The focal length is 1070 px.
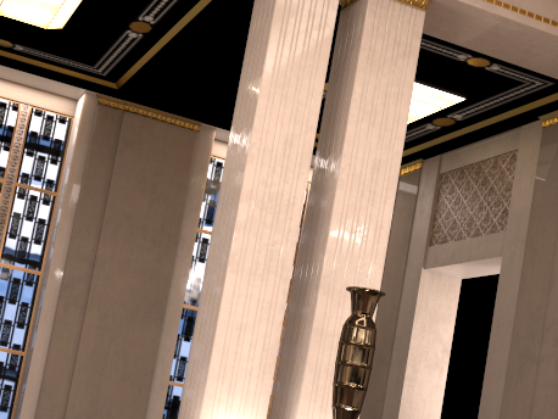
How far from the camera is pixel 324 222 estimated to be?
1142 centimetres

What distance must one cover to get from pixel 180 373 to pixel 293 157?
7782 millimetres

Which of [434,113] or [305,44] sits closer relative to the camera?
[305,44]

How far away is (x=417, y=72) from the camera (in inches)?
581

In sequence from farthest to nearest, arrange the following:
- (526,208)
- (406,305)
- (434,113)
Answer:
(406,305), (434,113), (526,208)

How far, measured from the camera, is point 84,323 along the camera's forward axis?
662 inches

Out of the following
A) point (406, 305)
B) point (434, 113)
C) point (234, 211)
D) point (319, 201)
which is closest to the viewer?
point (234, 211)

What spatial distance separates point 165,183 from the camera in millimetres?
17708

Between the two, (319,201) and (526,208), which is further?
(526,208)

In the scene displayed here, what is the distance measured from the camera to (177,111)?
695 inches

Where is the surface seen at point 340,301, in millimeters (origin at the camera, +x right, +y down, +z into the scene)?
(640, 963, 11206)

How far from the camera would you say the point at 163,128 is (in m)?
17.8

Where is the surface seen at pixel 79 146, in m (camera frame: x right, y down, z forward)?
(-3.21, -1.00, 17.29)

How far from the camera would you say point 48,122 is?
17727mm

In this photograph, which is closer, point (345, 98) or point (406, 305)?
point (345, 98)

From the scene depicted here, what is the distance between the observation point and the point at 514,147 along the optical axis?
51.7 feet

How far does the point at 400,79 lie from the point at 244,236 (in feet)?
8.34

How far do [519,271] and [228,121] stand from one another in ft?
18.2

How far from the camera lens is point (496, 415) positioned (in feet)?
47.1

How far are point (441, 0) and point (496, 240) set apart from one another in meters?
4.56

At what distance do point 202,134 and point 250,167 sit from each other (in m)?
7.29

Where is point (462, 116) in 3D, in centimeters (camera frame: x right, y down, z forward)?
(268, -134, 1615)

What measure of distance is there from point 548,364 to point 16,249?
28.1 feet
